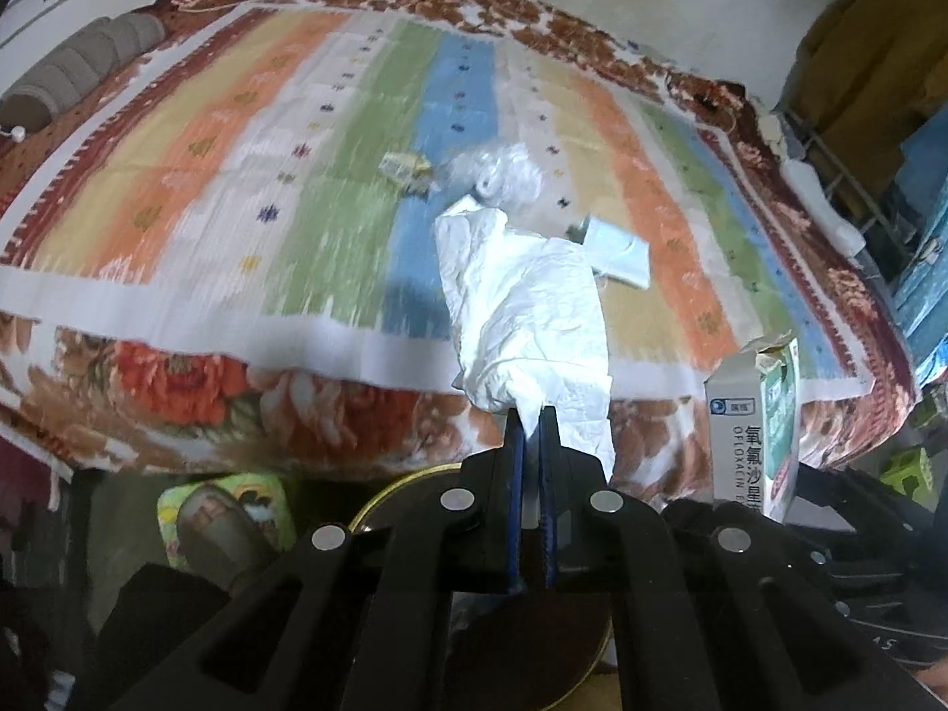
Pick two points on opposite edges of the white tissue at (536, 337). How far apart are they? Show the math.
Actual size ≈ 5.4 cm
Endpoints: (455, 348), (605, 329)
Apparent size = √((605 − 455)² + (348 − 329)²) = 151 px
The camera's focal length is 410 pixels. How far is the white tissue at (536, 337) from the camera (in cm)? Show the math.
Depth = focal length × actual size / apparent size = 410 × 5.4 / 151 = 14.7 cm
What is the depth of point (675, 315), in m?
0.47
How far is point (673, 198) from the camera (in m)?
0.66
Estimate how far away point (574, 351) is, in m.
0.14
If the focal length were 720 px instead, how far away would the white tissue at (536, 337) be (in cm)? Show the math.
Depth = focal length × actual size / apparent size = 720 × 5.4 / 151 = 25.7 cm
